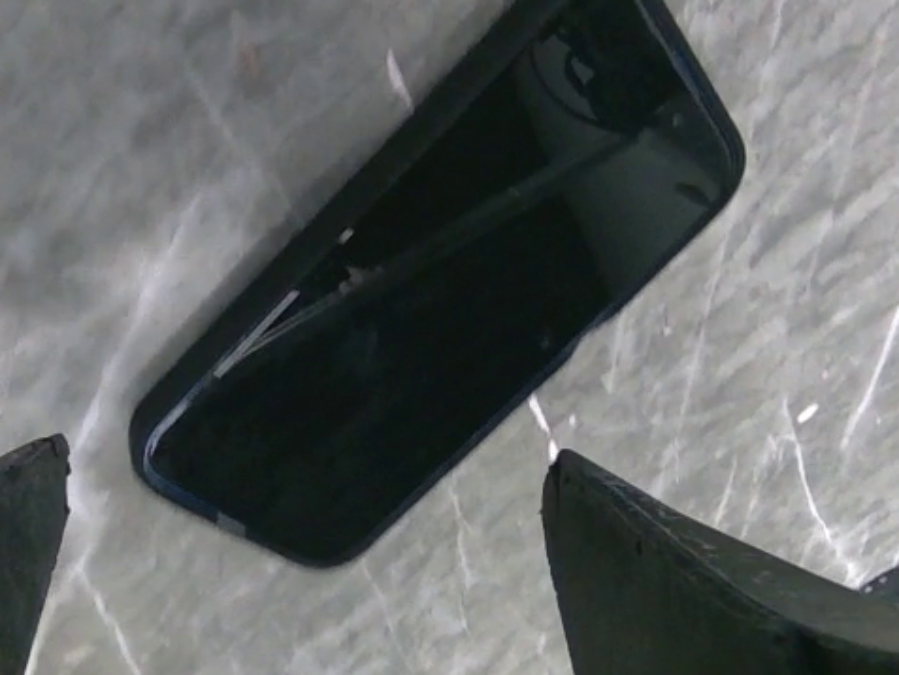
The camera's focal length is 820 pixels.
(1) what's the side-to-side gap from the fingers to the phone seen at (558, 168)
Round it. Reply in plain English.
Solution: Laterally, the phone seen at (558, 168) lies away from the gripper tips by 5 cm to the right.
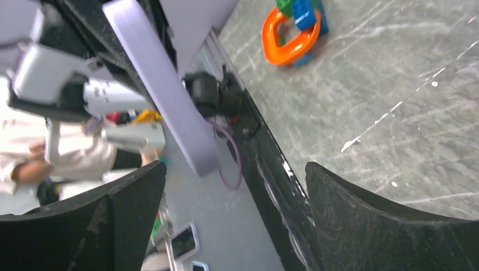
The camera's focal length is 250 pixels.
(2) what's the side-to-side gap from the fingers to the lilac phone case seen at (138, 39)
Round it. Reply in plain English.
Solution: Laterally, the lilac phone case seen at (138, 39) lies away from the gripper tips by 3 cm to the left.
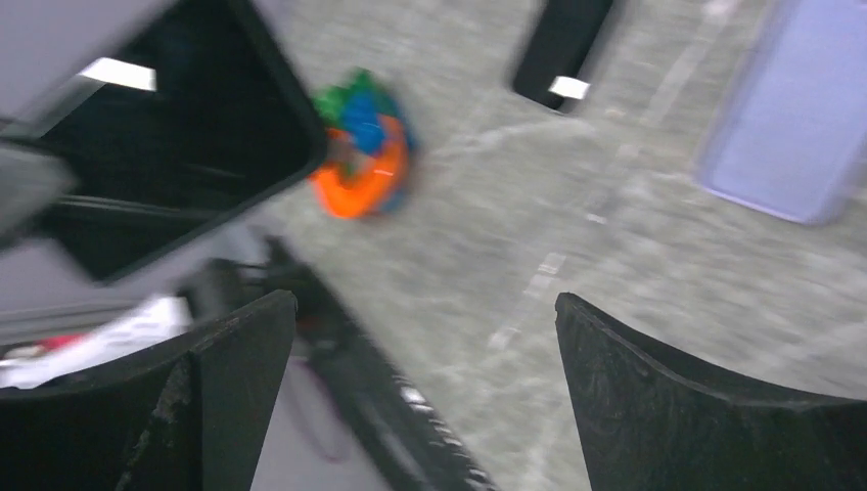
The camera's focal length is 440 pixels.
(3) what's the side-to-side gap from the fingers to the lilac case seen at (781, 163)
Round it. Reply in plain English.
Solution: Laterally, the lilac case seen at (781, 163) lies away from the gripper tips by 22 cm to the right.
